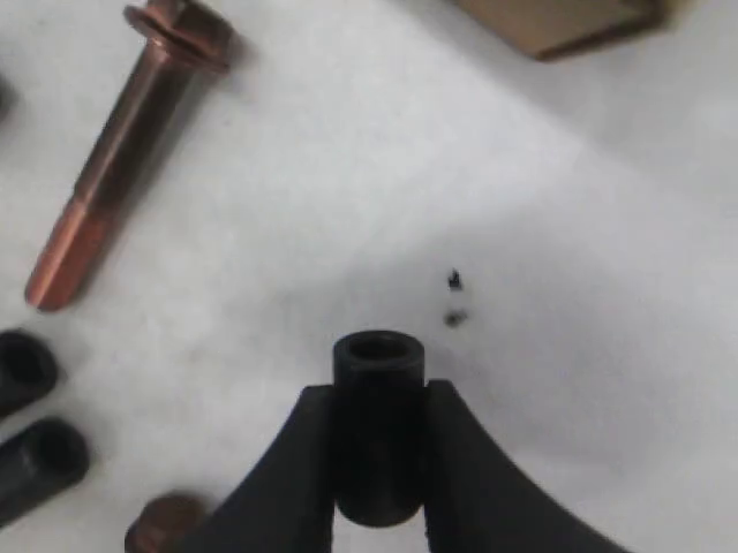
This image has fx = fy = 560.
**Roughly how far is the spot at pixel 240,122 from the spot at pixel 193,146 in the actual scene?**
1.1 centimetres

**Is the black sleeve at 379,444 in front of the spot at pixel 487,510, as seen from the camera?**
No

**which of the spot at pixel 411,350 and the spot at pixel 610,385 does the camera see from farther away**
The spot at pixel 610,385

**Depth estimate for the spot at pixel 65,430, please.**
13.5 centimetres

